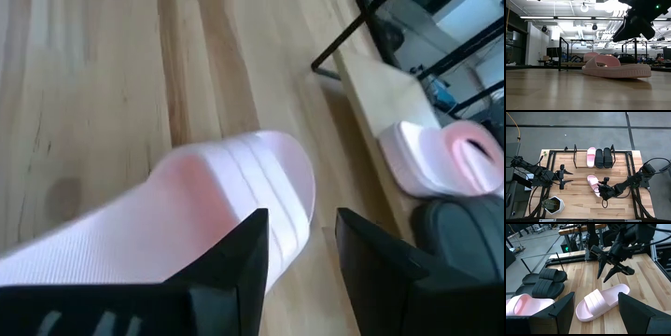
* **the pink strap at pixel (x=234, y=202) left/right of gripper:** Left
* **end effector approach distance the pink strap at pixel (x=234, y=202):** 50 mm
